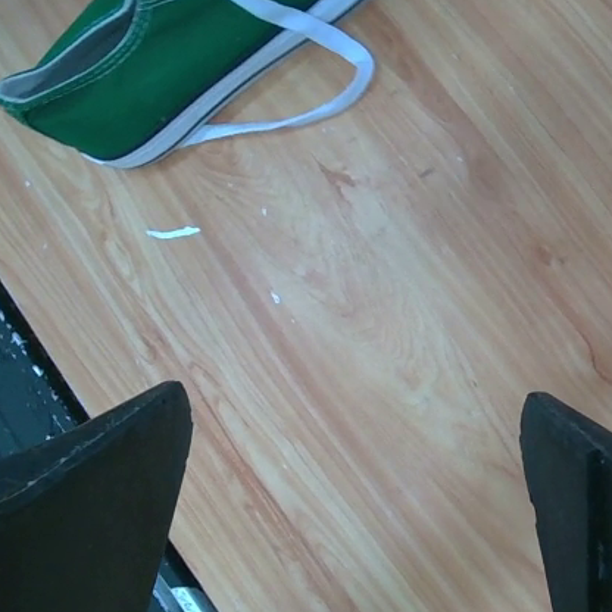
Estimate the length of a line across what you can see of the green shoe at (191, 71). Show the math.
Physical size ≈ 16.3 cm
Edges: (25, 71), (372, 71)
Size in the image = 372 − 25 = 347 px
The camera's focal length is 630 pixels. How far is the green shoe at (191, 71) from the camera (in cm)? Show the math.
Depth = focal length × physical size ÷ size in the image = 630 × 16.3 ÷ 347 = 29.6 cm
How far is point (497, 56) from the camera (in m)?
0.31
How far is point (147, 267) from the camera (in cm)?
35.7
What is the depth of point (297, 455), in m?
0.34
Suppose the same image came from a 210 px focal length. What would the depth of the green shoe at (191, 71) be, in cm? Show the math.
Depth = focal length × physical size ÷ size in the image = 210 × 16.3 ÷ 347 = 9.9 cm
